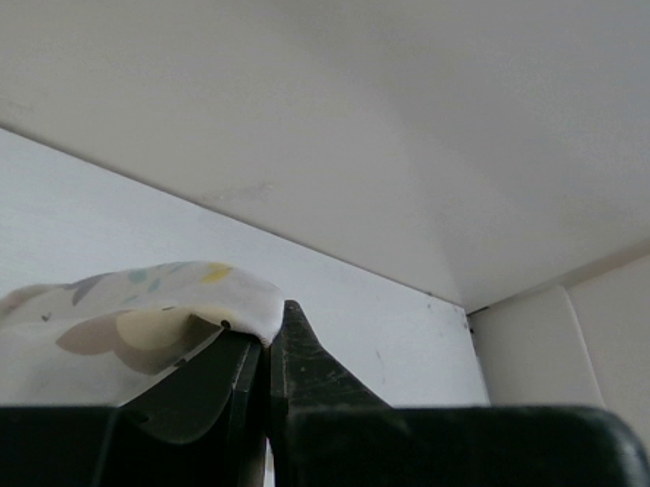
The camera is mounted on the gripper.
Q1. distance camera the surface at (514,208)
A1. 0.679 m

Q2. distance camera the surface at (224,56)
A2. 0.413 m

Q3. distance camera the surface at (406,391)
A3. 0.720 m

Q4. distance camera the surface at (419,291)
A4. 0.851 m

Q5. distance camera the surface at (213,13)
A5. 0.378 m

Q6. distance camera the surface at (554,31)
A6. 0.438 m

